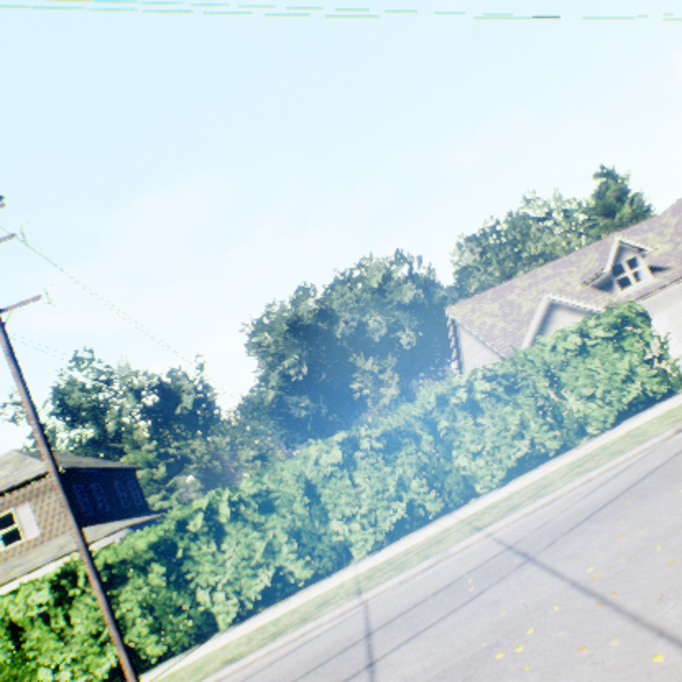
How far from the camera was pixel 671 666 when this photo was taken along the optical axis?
12.4ft

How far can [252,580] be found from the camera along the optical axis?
42.4 feet

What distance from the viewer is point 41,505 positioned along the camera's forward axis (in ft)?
83.5

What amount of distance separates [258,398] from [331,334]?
40.1 ft

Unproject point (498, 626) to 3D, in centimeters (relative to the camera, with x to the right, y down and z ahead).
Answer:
(188, 340, 594)

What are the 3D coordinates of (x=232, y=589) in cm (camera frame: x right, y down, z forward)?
(-261, 616, 1308)

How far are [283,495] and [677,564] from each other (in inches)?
387

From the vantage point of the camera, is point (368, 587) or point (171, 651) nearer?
point (368, 587)

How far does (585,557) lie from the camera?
6.60 m

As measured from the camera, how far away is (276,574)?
13.4 metres

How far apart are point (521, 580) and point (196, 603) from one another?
9.30 m

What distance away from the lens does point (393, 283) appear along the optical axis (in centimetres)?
7842

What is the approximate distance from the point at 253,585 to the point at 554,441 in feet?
28.3

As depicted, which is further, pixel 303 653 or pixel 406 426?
pixel 406 426

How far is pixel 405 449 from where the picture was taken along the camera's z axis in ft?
45.6

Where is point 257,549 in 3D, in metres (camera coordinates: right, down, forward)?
(-2.03, 5.24, 13.21)

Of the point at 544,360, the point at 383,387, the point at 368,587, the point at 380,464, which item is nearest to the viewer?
the point at 368,587

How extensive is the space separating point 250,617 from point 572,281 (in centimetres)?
2394

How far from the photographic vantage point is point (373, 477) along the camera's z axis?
13607 millimetres

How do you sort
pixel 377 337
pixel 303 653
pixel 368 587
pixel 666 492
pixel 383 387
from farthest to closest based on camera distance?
pixel 377 337 → pixel 383 387 → pixel 368 587 → pixel 303 653 → pixel 666 492

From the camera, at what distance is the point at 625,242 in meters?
25.8

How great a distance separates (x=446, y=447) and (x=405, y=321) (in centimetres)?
5919

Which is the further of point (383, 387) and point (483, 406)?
point (383, 387)
